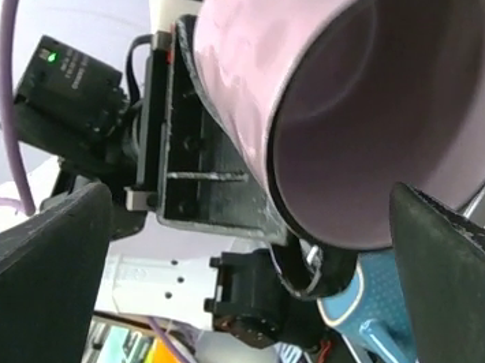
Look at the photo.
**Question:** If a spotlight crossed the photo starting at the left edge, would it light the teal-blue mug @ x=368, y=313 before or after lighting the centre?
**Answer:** after

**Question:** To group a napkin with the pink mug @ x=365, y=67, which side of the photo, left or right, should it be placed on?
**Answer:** right

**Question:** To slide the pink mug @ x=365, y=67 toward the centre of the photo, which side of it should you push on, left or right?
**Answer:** right

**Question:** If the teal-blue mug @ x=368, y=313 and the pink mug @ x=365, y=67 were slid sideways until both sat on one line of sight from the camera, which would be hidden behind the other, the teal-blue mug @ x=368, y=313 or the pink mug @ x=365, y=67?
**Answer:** the teal-blue mug

